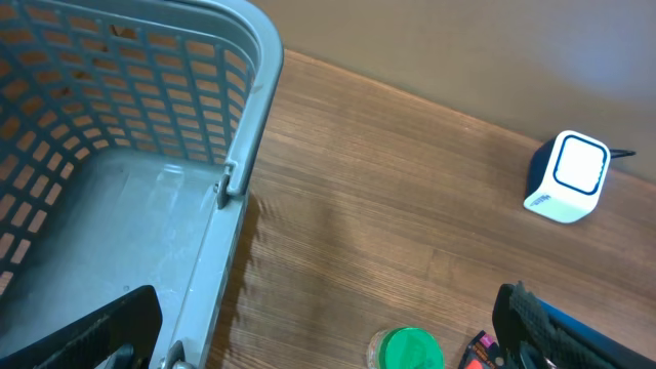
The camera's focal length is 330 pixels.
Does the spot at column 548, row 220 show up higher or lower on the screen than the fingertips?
Higher.
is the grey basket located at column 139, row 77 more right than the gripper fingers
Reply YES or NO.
NO.
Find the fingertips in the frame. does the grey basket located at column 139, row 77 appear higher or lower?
Higher.
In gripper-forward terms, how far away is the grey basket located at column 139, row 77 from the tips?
About 10.9 in.
